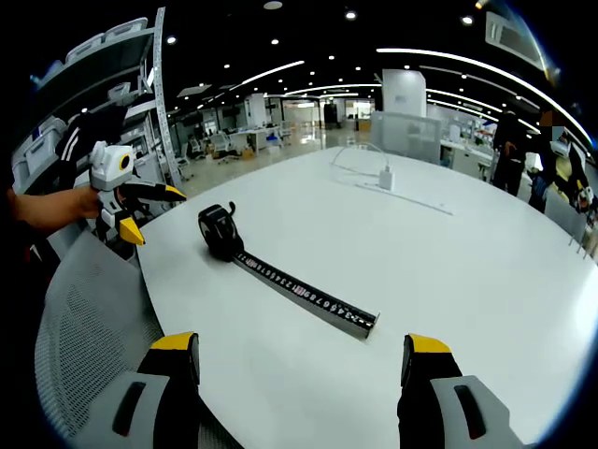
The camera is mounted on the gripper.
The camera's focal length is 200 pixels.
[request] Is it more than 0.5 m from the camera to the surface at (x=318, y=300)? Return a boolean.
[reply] False
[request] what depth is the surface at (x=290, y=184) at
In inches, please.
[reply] Its depth is about 22.9 in.
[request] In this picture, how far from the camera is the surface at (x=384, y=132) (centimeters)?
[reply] Estimated at 102.8 cm.
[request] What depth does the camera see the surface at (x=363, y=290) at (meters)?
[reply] Depth: 0.250 m.
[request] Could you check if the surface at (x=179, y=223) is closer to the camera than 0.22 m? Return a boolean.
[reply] False
